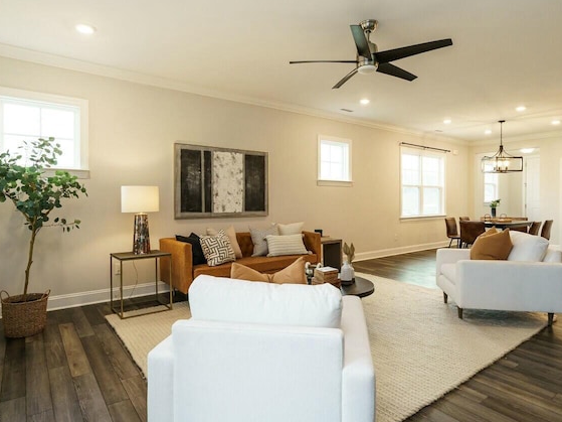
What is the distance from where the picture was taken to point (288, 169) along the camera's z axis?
18.8ft

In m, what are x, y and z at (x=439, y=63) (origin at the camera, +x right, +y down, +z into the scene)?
(1.83, -1.69, 3.97)

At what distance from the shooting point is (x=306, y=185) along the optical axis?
5.95 meters

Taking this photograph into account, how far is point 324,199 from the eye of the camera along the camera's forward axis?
245 inches

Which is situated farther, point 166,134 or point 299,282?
point 166,134

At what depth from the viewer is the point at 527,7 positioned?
108 inches

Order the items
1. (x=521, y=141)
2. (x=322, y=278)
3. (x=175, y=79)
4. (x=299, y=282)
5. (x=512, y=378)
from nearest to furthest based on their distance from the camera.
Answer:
1. (x=299, y=282)
2. (x=512, y=378)
3. (x=322, y=278)
4. (x=175, y=79)
5. (x=521, y=141)

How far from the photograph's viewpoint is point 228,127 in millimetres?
5052

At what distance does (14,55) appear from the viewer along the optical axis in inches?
139

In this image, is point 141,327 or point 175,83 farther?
point 175,83

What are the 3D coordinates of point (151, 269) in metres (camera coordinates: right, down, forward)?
(-1.66, 0.74, 4.47)

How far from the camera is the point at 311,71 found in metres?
4.18

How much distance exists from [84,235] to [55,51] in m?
1.97

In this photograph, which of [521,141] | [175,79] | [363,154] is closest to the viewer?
[175,79]

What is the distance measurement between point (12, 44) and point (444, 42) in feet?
13.3

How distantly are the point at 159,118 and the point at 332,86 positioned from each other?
2353mm

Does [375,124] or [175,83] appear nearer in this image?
[175,83]

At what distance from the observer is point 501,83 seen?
4.58m

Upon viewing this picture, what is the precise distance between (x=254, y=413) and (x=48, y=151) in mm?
3188

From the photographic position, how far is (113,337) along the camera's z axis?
10.1 feet

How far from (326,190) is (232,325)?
199 inches

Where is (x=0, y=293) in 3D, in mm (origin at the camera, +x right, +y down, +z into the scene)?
(-2781, 816, 3482)

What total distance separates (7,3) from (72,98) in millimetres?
1208
